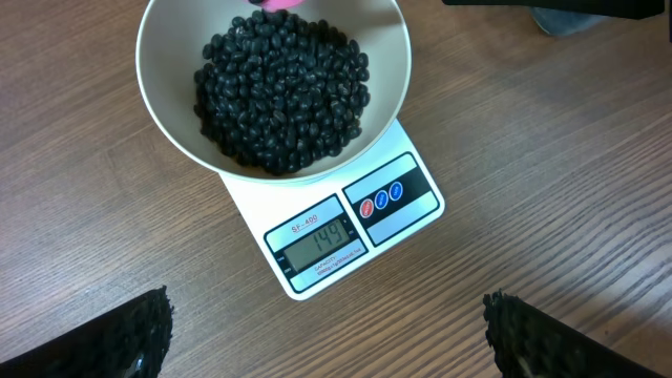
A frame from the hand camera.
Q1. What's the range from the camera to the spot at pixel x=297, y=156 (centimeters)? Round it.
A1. About 25 cm

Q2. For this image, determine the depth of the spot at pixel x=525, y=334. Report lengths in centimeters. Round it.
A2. About 8 cm

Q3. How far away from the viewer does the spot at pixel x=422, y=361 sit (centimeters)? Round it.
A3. About 28 cm

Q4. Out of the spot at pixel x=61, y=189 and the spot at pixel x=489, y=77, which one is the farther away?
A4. The spot at pixel x=489, y=77

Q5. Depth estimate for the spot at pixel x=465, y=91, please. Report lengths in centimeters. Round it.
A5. About 33 cm

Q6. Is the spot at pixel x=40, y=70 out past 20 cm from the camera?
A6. Yes

